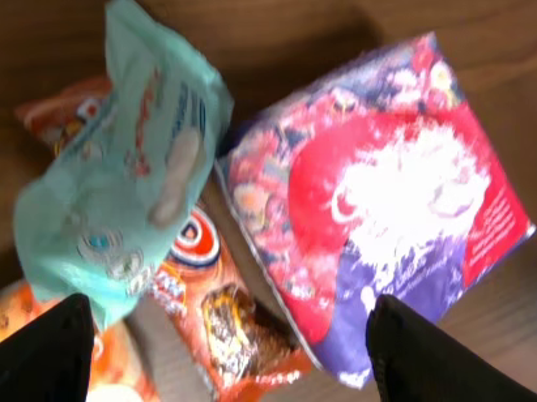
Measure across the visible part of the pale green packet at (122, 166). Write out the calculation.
Actual size ≈ 5.2 cm
Endpoints: (71, 143), (195, 200)
Apparent size = sqrt((195 - 71)^2 + (200 - 143)^2) = 136 px
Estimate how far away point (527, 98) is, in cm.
29.4
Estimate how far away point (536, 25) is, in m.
0.302
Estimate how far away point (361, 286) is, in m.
0.173
